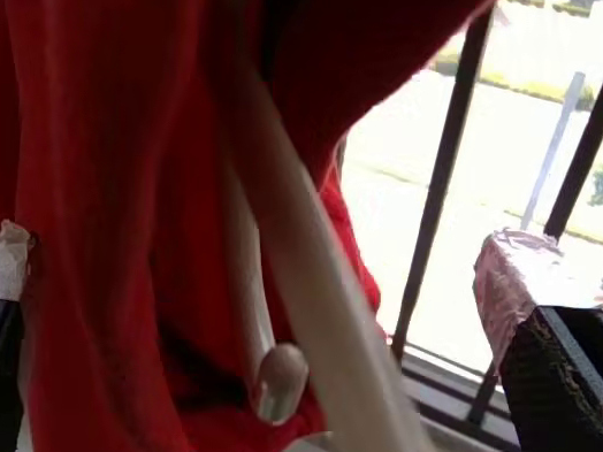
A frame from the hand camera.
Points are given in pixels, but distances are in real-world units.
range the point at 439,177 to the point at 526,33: 0.178 m
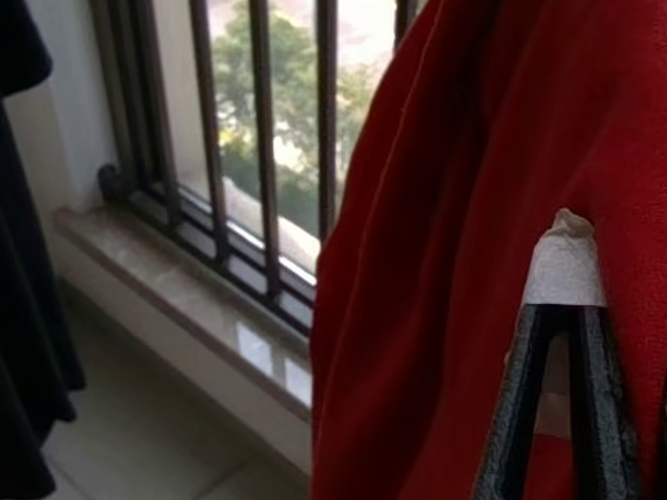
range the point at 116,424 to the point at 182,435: 0.128 m
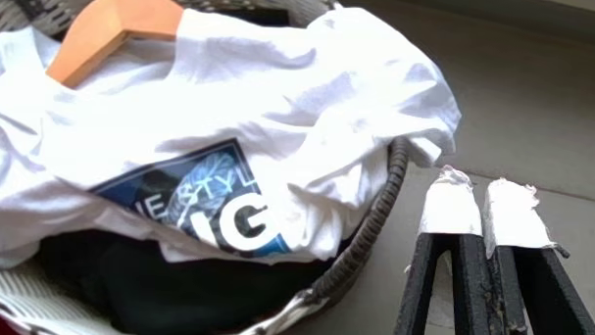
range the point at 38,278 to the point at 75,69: 0.184 m
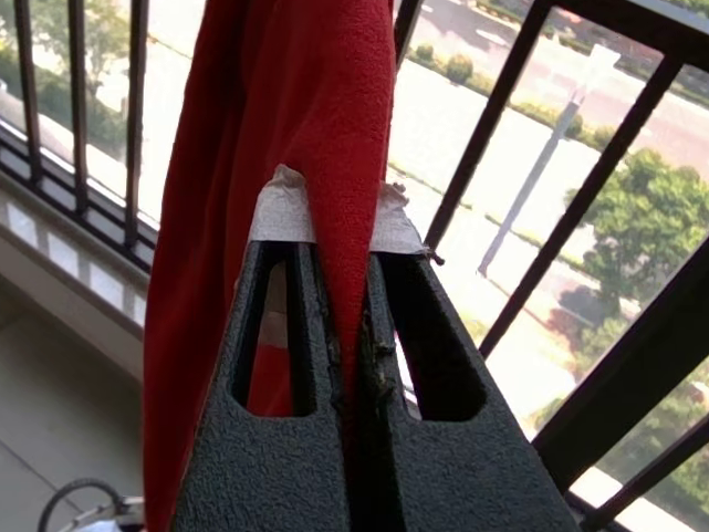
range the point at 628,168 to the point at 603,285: 0.173 m
